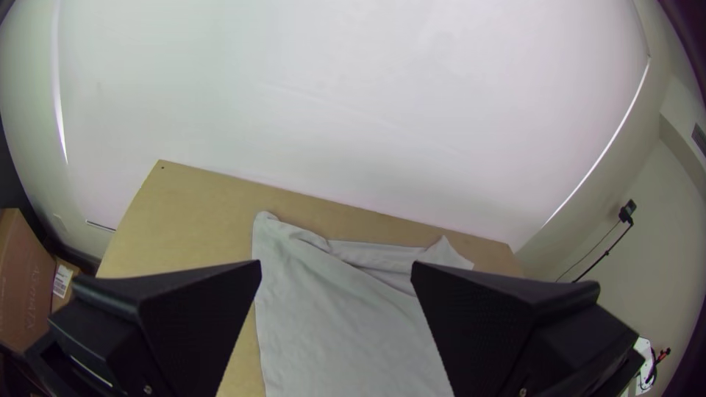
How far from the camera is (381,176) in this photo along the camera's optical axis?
1.994 feet

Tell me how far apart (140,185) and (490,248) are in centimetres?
113.1

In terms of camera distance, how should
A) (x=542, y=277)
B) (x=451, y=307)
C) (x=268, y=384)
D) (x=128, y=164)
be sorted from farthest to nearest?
(x=542, y=277), (x=128, y=164), (x=268, y=384), (x=451, y=307)

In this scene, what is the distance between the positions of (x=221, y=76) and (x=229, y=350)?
46.7 cm

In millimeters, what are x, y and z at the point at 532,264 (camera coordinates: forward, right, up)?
(1227, 1244, -398)

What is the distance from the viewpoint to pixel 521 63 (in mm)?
407

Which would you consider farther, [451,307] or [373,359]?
[373,359]

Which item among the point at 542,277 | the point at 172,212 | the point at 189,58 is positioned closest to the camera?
the point at 189,58

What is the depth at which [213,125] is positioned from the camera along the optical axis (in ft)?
1.518

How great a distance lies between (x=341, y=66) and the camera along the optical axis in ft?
1.367

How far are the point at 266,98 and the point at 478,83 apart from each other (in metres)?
0.447

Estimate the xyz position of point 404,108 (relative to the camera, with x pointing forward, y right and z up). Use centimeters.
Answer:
(48.7, 13.9, 19.3)

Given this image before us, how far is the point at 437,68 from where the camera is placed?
0.427 metres

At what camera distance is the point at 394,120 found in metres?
0.505

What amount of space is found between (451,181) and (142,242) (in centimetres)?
73.0

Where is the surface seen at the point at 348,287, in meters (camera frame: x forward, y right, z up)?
(0.465, 0.021, -0.164)

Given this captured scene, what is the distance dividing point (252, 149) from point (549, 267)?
6.645 ft

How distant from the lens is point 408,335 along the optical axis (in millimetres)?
433

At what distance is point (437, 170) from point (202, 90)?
1.877 ft

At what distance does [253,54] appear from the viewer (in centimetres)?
37.8

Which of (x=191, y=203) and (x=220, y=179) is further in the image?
(x=220, y=179)

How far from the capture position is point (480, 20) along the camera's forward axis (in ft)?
1.137

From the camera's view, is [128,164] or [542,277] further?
[542,277]
